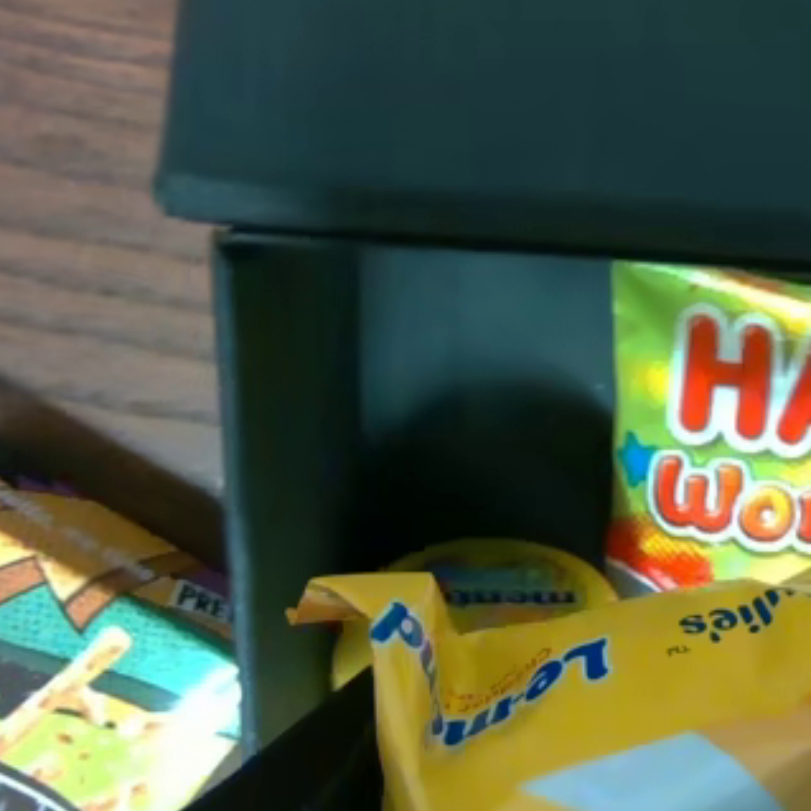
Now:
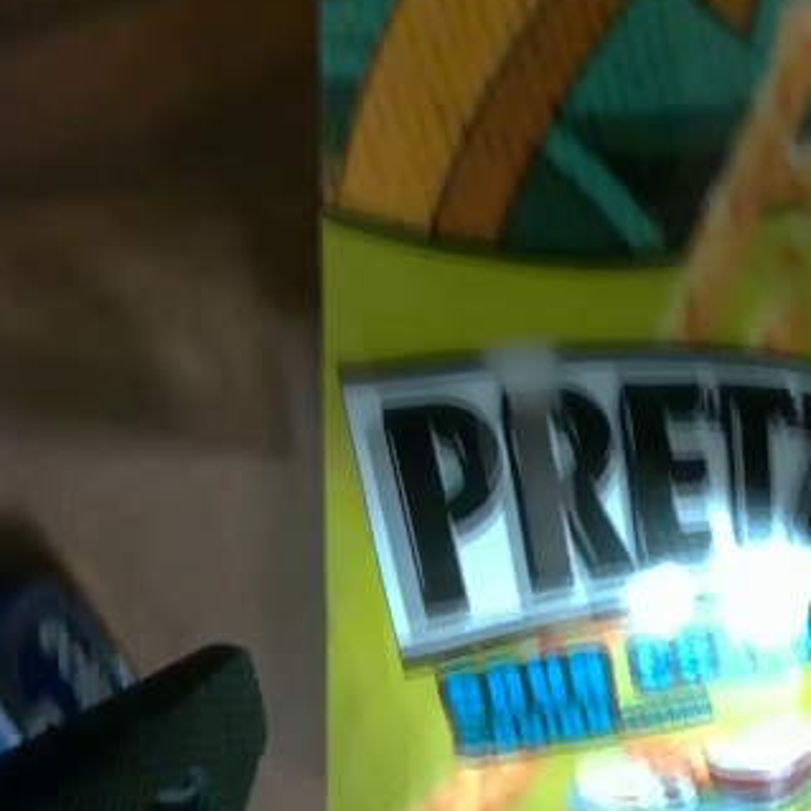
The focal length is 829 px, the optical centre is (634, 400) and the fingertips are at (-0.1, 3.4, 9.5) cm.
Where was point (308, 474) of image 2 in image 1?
out of view
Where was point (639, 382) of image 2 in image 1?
out of view
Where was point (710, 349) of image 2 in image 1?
[1, 765]
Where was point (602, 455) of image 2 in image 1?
out of view
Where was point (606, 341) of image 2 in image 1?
out of view
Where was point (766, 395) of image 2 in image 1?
[25, 800]
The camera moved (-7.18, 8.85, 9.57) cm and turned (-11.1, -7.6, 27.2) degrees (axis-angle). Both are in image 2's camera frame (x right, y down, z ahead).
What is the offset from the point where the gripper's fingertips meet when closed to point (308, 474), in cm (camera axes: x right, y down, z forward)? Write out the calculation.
Match in image 1: out of view, so can't triangulate
Depth ≈ 12.5 cm
Right of the camera = (x - centre x) × depth / focal length = (308 - 634) × 12.5 / 829 = -4.9 cm
Down from the camera = (y - centre y) × depth / focal length = (474 - 400) × 12.5 / 829 = 1.1 cm
Offset = (right, down, depth) - fingertips = (-4.9, 1.1, 12.5) - (-0.1, 3.4, 9.5) = (-4.8, -2.3, 3.0) cm
Between the fingers? no
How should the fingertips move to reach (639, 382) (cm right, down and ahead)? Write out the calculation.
Match in image 1: out of view, so can't triangulate
Depth ≈ 9.3 cm
Right of the camera = (x - centre x) × depth / focal length = (639 - 634) × 9.3 / 829 = 0.1 cm
Down from the camera = (y - centre y) × depth / focal length = (382 - 400) × 9.3 / 829 = -0.2 cm
Offset = (right, down, depth) - fingertips = (0.1, -0.2, 9.3) - (-0.1, 3.4, 9.5) = (0.2, -3.6, -0.2) cm
Between the fingers? no
